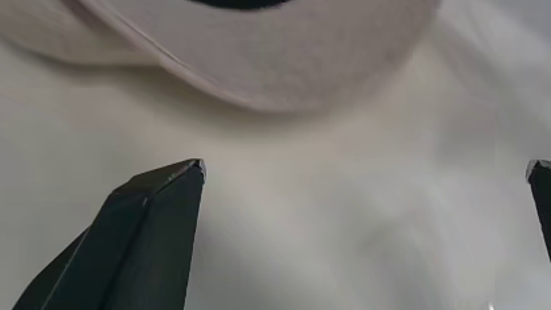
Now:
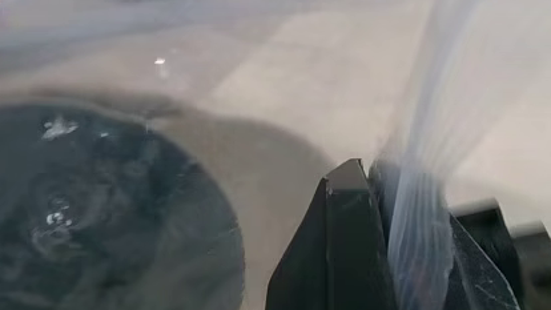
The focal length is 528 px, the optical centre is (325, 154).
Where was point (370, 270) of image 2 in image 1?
on the gripper
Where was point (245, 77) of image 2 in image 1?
out of view
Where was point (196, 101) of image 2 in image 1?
out of view
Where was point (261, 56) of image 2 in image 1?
out of view
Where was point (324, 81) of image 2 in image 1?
out of view
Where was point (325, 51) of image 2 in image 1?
out of view
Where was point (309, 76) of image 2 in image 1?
out of view
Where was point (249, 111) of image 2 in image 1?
out of view
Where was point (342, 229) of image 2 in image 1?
on the gripper
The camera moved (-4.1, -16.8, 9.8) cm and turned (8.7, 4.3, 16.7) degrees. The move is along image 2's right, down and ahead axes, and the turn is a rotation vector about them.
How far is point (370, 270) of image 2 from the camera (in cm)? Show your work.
In image 1: it moves with the camera, so can't triangulate
Depth: about 6.6 cm
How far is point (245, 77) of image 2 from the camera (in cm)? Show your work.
In image 1: out of view, so can't triangulate
Depth: about 30.0 cm
